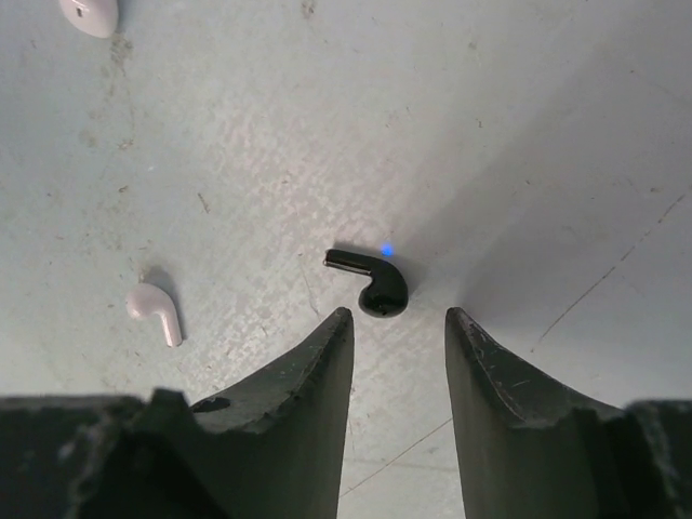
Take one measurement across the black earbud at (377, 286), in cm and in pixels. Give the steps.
Physical size ≈ 2.6 cm
Opposite edges: (349, 251), (398, 312)
Size in pixels = √((398 - 349)² + (312 - 251)²) = 78 px
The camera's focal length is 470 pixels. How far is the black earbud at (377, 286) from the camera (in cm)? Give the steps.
Depth = focal length × physical size / size in pixels = 470 × 2.6 / 78 = 15.7 cm
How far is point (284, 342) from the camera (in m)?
0.183
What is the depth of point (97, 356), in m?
0.229
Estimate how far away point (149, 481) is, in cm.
3.8
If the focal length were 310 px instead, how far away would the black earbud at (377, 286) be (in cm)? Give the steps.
Depth = focal length × physical size / size in pixels = 310 × 2.6 / 78 = 10.3 cm
